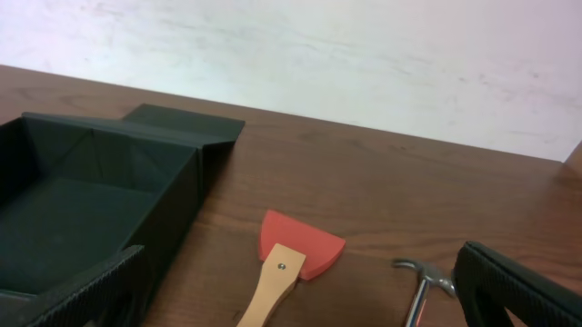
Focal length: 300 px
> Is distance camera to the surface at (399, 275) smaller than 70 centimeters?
yes
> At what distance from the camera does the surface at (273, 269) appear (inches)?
about 10.8 inches
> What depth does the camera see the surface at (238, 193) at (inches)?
about 15.1 inches
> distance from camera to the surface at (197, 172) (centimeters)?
about 32.4 centimeters
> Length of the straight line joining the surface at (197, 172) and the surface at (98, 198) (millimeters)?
about 122 millimeters
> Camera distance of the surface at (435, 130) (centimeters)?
about 59.5 centimeters
